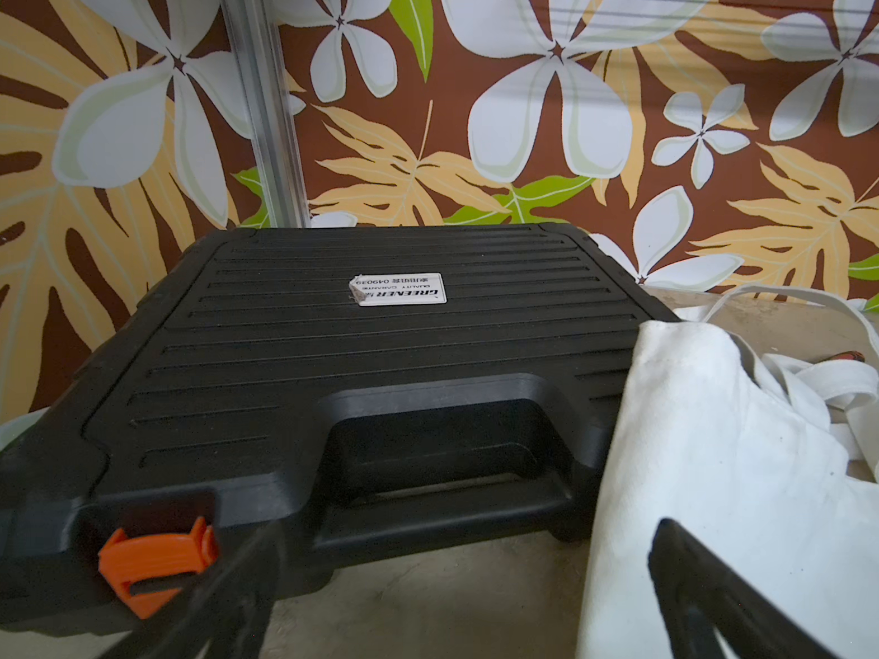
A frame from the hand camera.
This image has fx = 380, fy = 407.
Prompt: Would you say the white strap at (874, 409) is left or right of the gripper?
Response: right

Prompt: How far is the white strap at (874, 409) in front of your fingers, counting only the gripper's forward direction? No need to be exact.
Response: 148 mm

